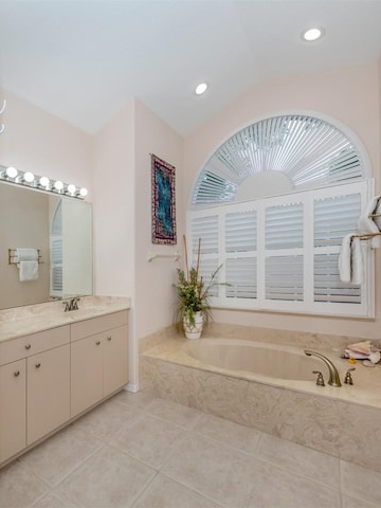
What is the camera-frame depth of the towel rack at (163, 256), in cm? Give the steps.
Edge pixels: (148, 258), (180, 256)
Physical size parallel to the image plane ≈ 34.3 cm
Size in the image = √((180 - 148)² + (258 - 256)²) = 32 px
Focal length ≈ 270 px
Depth = focal length · physical size / size in the image = 270 · 34.3 / 32 = 289.4 cm
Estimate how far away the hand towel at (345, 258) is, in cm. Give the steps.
Edge pixels: (346, 235), (344, 282)
Physical size parallel to the image plane ≈ 38.7 cm
Size in the image = √((346 - 344)² + (282 - 235)²) = 47 px
Depth = focal length · physical size / size in the image = 270 · 38.7 / 47 = 222.3 cm
